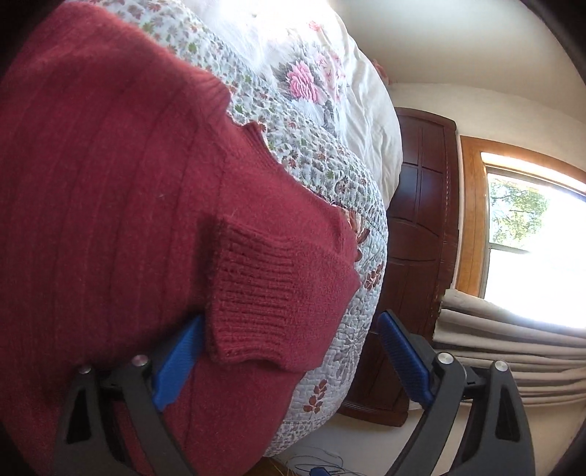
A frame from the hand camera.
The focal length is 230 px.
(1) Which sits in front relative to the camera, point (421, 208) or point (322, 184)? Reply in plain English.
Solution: Point (322, 184) is nearer the lens.
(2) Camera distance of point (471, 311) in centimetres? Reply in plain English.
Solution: Depth: 72.4 cm.
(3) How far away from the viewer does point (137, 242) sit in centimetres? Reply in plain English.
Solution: Maybe 7.5 cm.
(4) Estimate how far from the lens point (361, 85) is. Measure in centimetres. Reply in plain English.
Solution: That's 66.7 cm.
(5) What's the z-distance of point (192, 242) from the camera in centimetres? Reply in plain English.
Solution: 10.0 cm.
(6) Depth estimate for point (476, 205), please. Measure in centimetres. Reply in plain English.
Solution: I'd say 91.0 cm.
